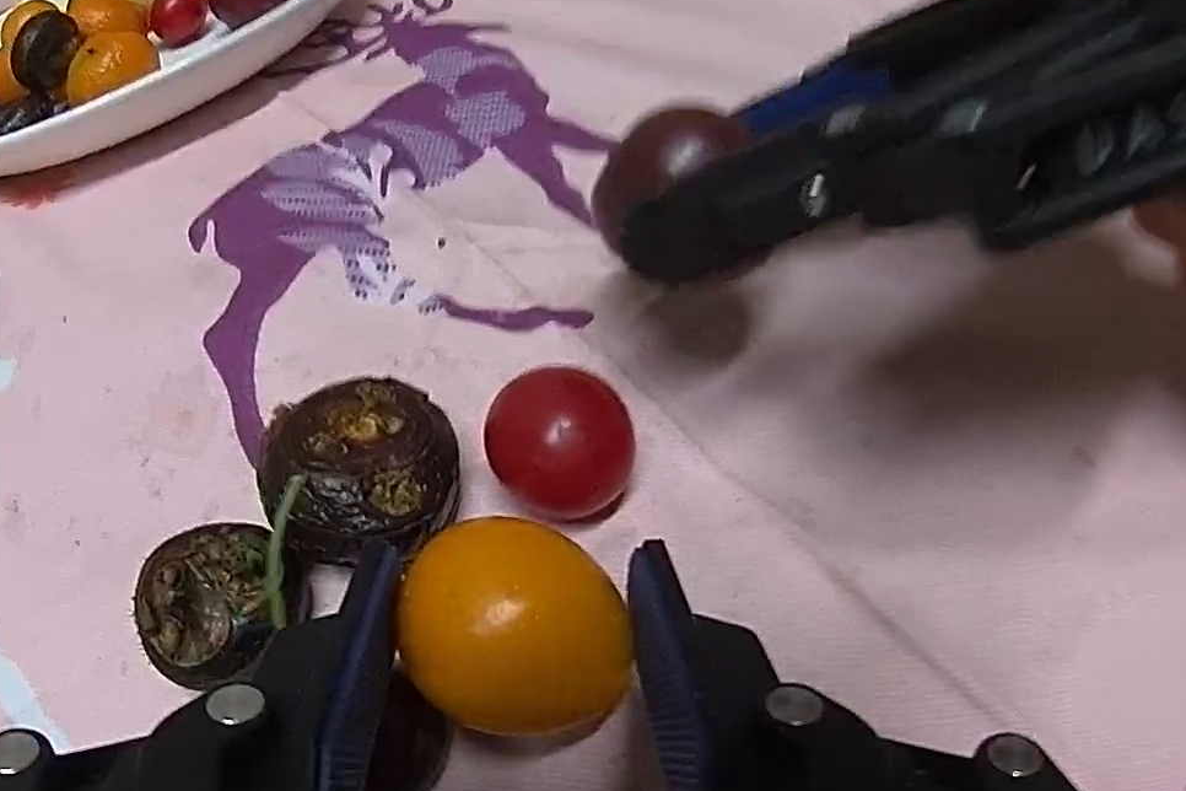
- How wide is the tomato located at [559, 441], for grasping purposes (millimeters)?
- ~31 mm
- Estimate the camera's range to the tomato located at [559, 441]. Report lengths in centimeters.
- ~14 cm
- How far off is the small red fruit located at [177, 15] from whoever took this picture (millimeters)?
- ~303 mm
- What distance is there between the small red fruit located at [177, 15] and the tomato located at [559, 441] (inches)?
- ~12 in
